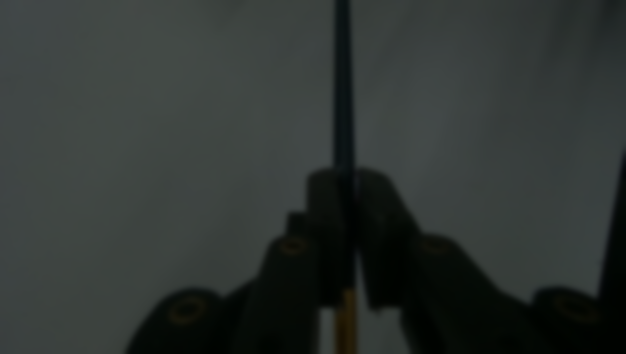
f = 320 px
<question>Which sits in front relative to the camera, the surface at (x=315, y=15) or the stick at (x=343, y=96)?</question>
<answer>the stick at (x=343, y=96)</answer>
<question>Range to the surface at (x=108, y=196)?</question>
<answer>~199 mm</answer>
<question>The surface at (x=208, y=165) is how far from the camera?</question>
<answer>~202 mm</answer>
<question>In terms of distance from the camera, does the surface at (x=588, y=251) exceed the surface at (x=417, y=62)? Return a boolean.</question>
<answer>false</answer>
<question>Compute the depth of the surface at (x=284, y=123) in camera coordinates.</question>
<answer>~209 mm</answer>
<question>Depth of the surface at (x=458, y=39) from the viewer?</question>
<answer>~223 mm</answer>
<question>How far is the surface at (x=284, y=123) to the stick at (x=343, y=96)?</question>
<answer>~118 mm</answer>
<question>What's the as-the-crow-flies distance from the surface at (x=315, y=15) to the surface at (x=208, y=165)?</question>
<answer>~140 mm</answer>
